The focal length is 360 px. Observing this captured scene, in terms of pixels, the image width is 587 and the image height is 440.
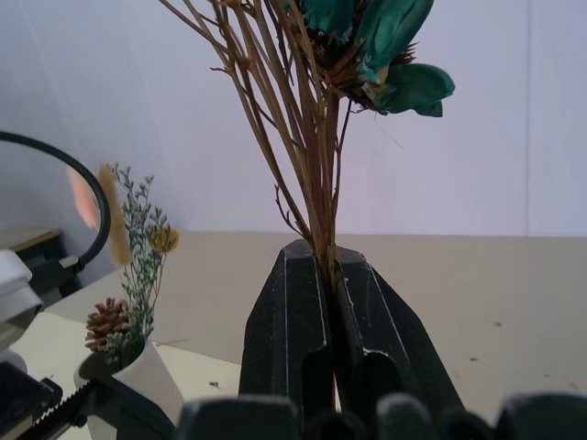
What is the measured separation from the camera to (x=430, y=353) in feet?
0.202

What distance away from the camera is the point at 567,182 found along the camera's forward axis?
0.533 meters

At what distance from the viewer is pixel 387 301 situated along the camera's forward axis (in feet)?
0.224

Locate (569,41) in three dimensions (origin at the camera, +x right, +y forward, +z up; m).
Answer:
(0.369, 0.473, 0.233)

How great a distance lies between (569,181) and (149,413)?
622 millimetres

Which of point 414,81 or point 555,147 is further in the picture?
point 555,147

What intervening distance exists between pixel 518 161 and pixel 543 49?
0.512 feet

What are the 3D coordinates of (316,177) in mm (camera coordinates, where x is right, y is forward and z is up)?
(6, 84, 10)

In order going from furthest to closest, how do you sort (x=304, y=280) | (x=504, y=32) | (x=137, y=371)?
(x=504, y=32)
(x=137, y=371)
(x=304, y=280)

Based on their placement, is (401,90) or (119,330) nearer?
(401,90)

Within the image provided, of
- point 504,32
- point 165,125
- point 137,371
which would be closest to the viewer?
point 137,371

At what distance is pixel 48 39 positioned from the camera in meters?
0.943

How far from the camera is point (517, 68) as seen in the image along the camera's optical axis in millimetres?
508

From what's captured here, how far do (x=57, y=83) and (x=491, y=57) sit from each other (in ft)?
3.454

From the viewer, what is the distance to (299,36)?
3.28 inches

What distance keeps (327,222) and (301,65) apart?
0.120 ft

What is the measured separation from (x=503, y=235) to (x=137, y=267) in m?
0.576

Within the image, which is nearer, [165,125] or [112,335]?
[112,335]

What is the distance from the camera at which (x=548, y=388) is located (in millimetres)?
338

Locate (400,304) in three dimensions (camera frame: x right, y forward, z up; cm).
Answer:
(2.1, 6.8, -1.6)

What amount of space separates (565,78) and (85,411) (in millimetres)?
635

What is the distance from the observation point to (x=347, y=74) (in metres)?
0.086

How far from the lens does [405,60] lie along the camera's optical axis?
0.092m
